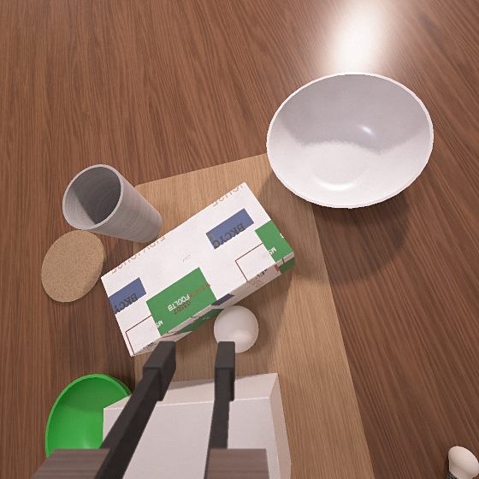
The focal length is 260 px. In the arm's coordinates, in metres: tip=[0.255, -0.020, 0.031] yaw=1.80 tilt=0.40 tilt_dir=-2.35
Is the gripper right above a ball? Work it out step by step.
Ball: pixel (237, 328)
Where the gripper would land: (244, 333)
Gap right in the picture ≈ -0.007 m
Gap up in the picture ≈ 0.006 m
Picture right, in the arm's axes = (cos(yaw), sin(yaw)) = (cos(1.80), sin(1.80)) = (-0.227, 0.974)
Picture up, in the arm's axes = (-sin(yaw), cos(yaw)) = (-0.974, -0.227)
Move = gap right * picture right + gap up * picture up = -0.007 * (-0.227, 0.974) + 0.006 * (-0.974, -0.227) = (-0.004, -0.008) m
New position = tip + move = (0.255, -0.020) + (-0.004, -0.008) = (0.251, -0.028) m
Distance to move = sqrt((-0.004)^2 + (-0.008)^2) = 0.009 m
Lined up (within 0.02 m)? 0.009 < 0.02, so yes
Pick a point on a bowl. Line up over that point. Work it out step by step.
Bowl: pixel (82, 412)
Where the gripper would land: (244, 333)
Gap right in the picture ≈ -0.202 m
Gap up in the picture ≈ -0.094 m
Picture right, in the arm's axes = (cos(yaw), sin(yaw)) = (cos(1.80), sin(1.80)) = (-0.227, 0.974)
Picture up, in the arm's axes = (-sin(yaw), cos(yaw)) = (-0.974, -0.227)
Move = gap right * picture right + gap up * picture up = -0.202 * (-0.227, 0.974) + (-0.094) * (-0.974, -0.227) = (0.137, -0.175) m
New position = tip + move = (0.255, -0.020) + (0.137, -0.175) = (0.392, -0.195) m
Distance to move = sqrt(0.137^2 + (-0.175)^2) = 0.222 m
Already lined up (within 0.02 m)? 0.222 >= 0.02, so no
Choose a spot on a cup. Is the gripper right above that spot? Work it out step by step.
Cup: pixel (101, 200)
Where the gripper would land: (244, 333)
Gap right in the picture ≈ -0.174 m
Gap up in the picture ≈ 0.149 m
Picture right, in the arm's axes = (cos(yaw), sin(yaw)) = (cos(1.80), sin(1.80)) = (-0.227, 0.974)
Picture up, in the arm's axes = (-sin(yaw), cos(yaw)) = (-0.974, -0.227)
Move = gap right * picture right + gap up * picture up = -0.174 * (-0.227, 0.974) + 0.149 * (-0.974, -0.227) = (-0.106, -0.203) m
New position = tip + move = (0.255, -0.020) + (-0.106, -0.203) = (0.149, -0.223) m
Distance to move = sqrt((-0.106)^2 + (-0.203)^2) = 0.229 m
Lined up (within 0.02 m)? 0.229 >= 0.02, so no
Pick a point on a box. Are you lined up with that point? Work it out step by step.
Box: pixel (197, 271)
Where the gripper would land: (244, 333)
Gap right in the picture ≈ -0.039 m
Gap up in the picture ≈ 0.057 m
Picture right, in the arm's axes = (cos(yaw), sin(yaw)) = (cos(1.80), sin(1.80)) = (-0.227, 0.974)
Picture up, in the arm's axes = (-sin(yaw), cos(yaw)) = (-0.974, -0.227)
Move = gap right * picture right + gap up * picture up = -0.039 * (-0.227, 0.974) + 0.057 * (-0.974, -0.227) = (-0.047, -0.051) m
New position = tip + move = (0.255, -0.020) + (-0.047, -0.051) = (0.208, -0.071) m
Distance to move = sqrt((-0.047)^2 + (-0.051)^2) = 0.069 m
Lined up (within 0.02 m)? 0.069 >= 0.02, so no
